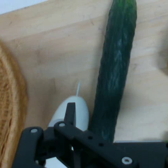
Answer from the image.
depth margin point (2,151) over point (123,45) (cm) = 4.8
the white radish located at (81,106) depth value (cm) = 26.9
Euclidean distance point (2,21) to the white radish located at (81,106) (cm) = 18.2
point (74,74) vs the cucumber located at (117,62) farther = point (74,74)
spatial distance the cucumber located at (117,62) to point (123,45) (cm) = 2.3
depth reading for point (93,97) (cm) = 29.9
depth reading for point (139,82) (cm) = 29.1
